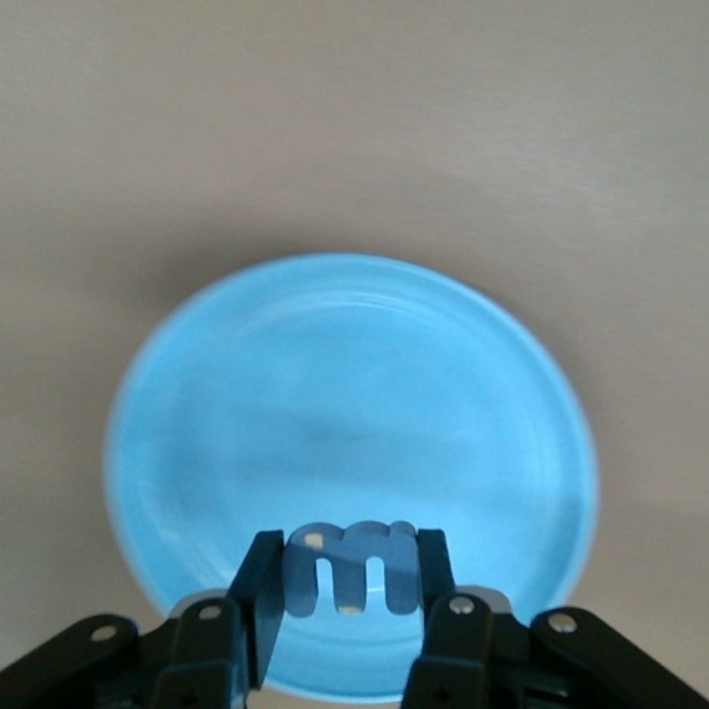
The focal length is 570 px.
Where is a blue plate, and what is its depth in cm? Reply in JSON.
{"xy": [343, 390], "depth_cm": 24.1}
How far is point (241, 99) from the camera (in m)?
0.223
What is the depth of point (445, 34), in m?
0.212
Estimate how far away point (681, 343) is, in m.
0.230
